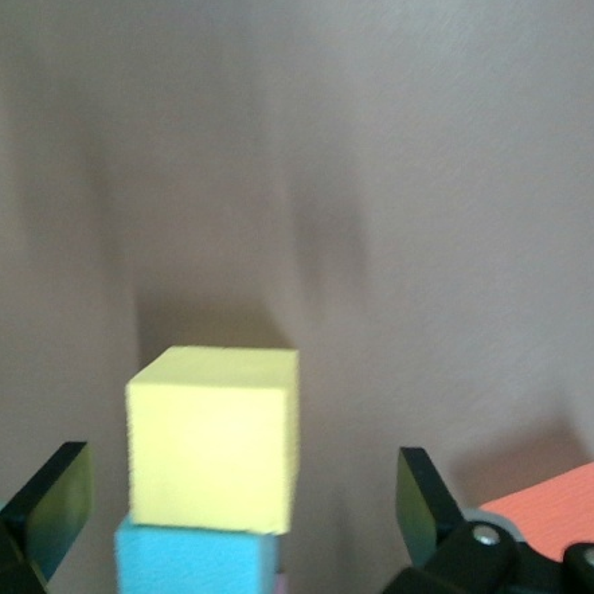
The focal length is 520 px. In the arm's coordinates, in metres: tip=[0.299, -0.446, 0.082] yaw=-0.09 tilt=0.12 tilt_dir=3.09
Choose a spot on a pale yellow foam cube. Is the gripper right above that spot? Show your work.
Pale yellow foam cube: at (213, 411)
Spot straight below the gripper: (261, 433)
Offset right in the image ≈ -0.019 m
Offset up in the image ≈ 0.008 m
Image right, in the arm's axes = (cos(yaw), sin(yaw)) = (cos(-0.09), sin(-0.09)) = (0.996, -0.090)
Image up, in the arm's axes = (-sin(yaw), cos(yaw)) = (0.090, 0.996)
Move = offset right * image right + offset up * image up = -0.019 * (0.996, -0.090) + 0.008 * (0.090, 0.996) = (-0.018, 0.010) m
Goal = tip + move = (0.299, -0.446) + (-0.018, 0.010) = (0.281, -0.436) m
Distance to move = sqrt((-0.018)^2 + 0.010^2) = 0.021 m
Lined up (within 0.02 m)? 0.021 >= 0.02, so no
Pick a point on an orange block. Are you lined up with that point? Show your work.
Orange block: at (583, 505)
Spot straight below the gripper: (261, 433)
Offset right in the image ≈ 0.131 m
Offset up in the image ≈ -0.042 m
Image right, in the arm's axes = (cos(yaw), sin(yaw)) = (cos(-0.09), sin(-0.09)) = (0.996, -0.090)
Image up, in the arm's axes = (-sin(yaw), cos(yaw)) = (0.090, 0.996)
Move = offset right * image right + offset up * image up = 0.131 * (0.996, -0.090) + (-0.042) * (0.090, 0.996) = (0.127, -0.054) m
Goal = tip + move = (0.299, -0.446) + (0.127, -0.054) = (0.426, -0.500) m
Distance to move = sqrt(0.127^2 + (-0.054)^2) = 0.138 m
Lined up (within 0.02 m)? 0.138 >= 0.02, so no
